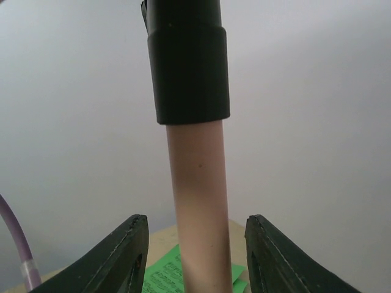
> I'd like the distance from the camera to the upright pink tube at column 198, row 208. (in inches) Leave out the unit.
3.0
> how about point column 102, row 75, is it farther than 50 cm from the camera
Yes
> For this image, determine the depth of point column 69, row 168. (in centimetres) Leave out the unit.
64.9
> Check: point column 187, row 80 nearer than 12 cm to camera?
Yes
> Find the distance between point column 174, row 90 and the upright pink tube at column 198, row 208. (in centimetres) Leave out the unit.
3.8
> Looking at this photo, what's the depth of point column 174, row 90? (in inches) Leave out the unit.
2.8
